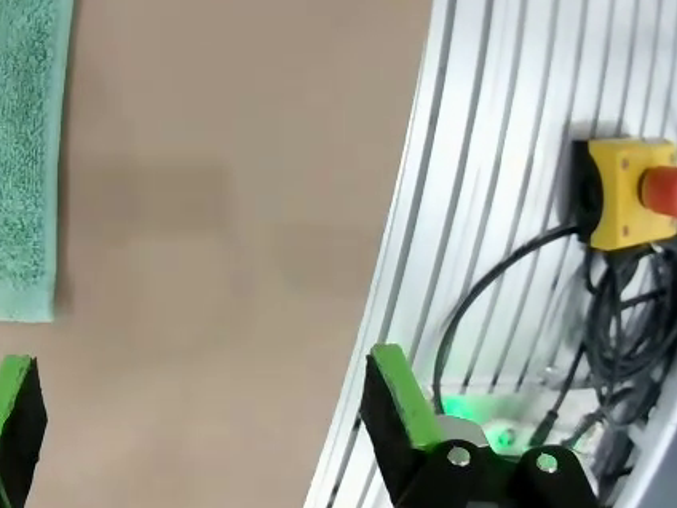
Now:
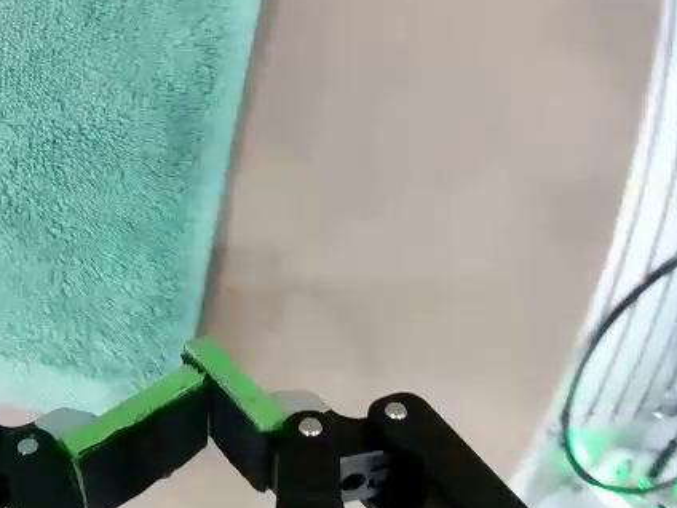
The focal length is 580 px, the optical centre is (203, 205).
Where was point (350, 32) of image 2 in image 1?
[138, 9]
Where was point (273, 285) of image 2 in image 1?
[102, 199]
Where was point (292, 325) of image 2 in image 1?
[121, 231]
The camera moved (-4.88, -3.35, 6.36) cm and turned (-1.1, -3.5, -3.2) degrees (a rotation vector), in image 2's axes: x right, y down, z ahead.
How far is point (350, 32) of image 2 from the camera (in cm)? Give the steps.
Match in image 1: (138, 9)
Lens distortion: too large to triangulate
Estimated depth ~ 15.3 cm
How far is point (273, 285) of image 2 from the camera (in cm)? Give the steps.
Match in image 1: (102, 199)
Lens distortion: small
With the camera's turn undone = (102, 199) rotated by (1.1, 3.5, 3.2) degrees = (139, 183)
Parallax in x = 139 - 273 = -134 px
Pixels from centre = 139 - 203 = -64 px
Depth = (focal length * move right - pixels from centre * move ahead) / parallax = (580 * (-4.88) - (-64) * 6.36) / (-134) = (-2830.4 - (-407.04)) / (-134) = -2423.36 / (-134) = 18.1 cm
